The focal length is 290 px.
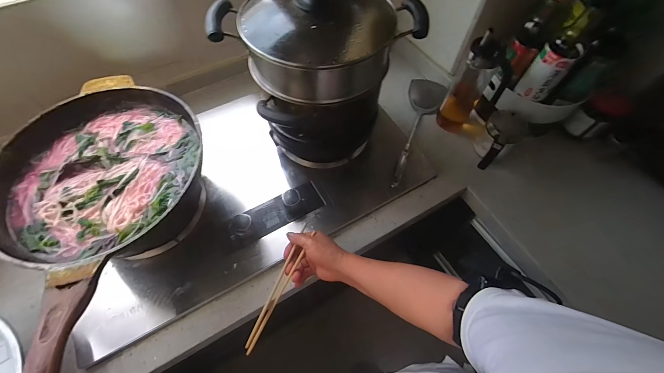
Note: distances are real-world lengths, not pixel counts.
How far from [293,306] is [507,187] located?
0.886 meters

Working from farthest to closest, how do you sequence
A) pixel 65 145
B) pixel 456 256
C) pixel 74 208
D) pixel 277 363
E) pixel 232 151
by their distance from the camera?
pixel 277 363 > pixel 456 256 > pixel 232 151 > pixel 65 145 > pixel 74 208

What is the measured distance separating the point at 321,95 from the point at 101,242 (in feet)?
1.345

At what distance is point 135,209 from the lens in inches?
17.51

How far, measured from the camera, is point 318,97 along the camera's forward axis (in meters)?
0.500

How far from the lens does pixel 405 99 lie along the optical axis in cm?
73.7

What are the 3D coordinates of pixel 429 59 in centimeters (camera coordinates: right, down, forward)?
(25.7, -33.6, 75.7)

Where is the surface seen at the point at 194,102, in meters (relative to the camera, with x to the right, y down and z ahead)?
(-0.377, -0.229, 0.783)

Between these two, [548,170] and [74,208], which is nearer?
[74,208]

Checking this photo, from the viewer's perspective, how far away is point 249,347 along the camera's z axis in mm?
449

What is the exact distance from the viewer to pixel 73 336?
0.484 m

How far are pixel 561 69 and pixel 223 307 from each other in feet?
2.449

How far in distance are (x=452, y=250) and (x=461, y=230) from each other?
0.312 feet

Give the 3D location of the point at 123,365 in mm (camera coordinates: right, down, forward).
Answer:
(-343, 295, 470)

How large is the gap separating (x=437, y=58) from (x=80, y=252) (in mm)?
827

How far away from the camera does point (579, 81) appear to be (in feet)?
1.858

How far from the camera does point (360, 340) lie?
3.704 feet

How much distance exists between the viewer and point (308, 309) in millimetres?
1158

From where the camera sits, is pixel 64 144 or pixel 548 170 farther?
pixel 548 170

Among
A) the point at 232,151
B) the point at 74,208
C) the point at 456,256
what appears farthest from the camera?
the point at 456,256

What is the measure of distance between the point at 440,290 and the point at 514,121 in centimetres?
41.7

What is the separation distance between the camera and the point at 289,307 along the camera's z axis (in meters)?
1.146

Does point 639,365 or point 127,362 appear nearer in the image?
point 639,365
